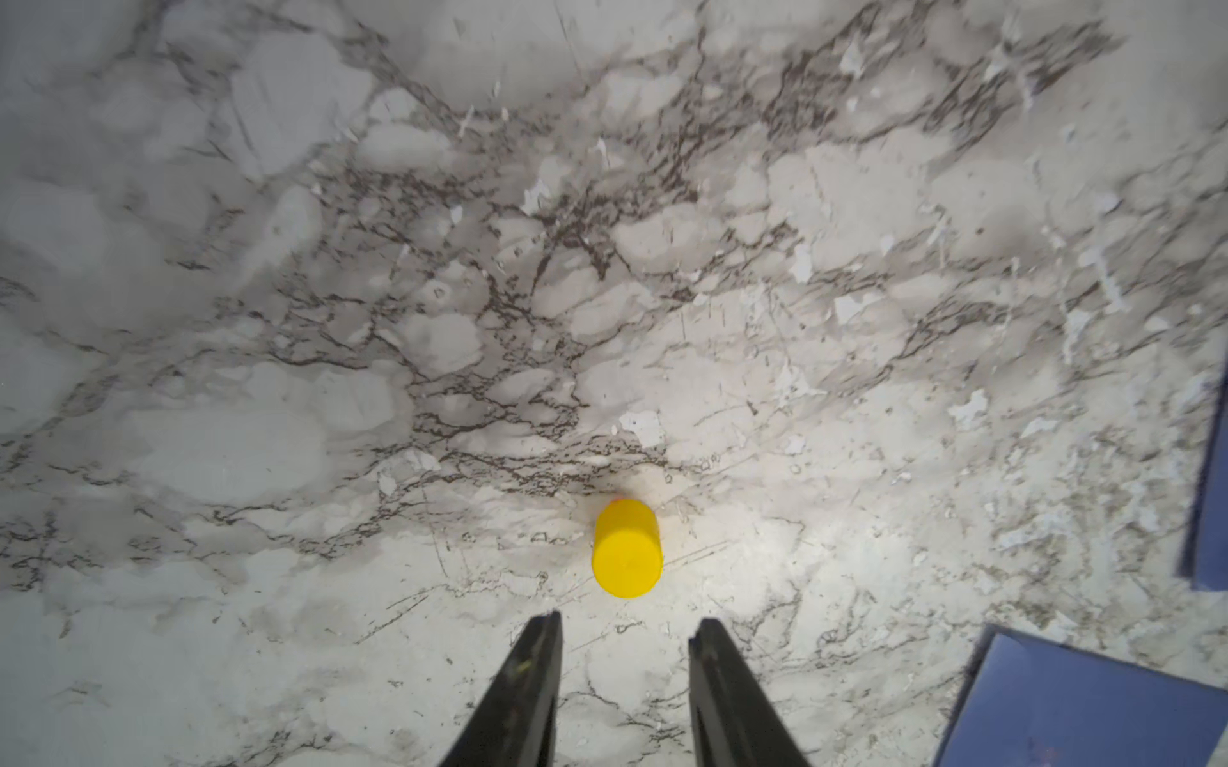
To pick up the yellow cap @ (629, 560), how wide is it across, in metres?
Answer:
Looks like 0.024 m.
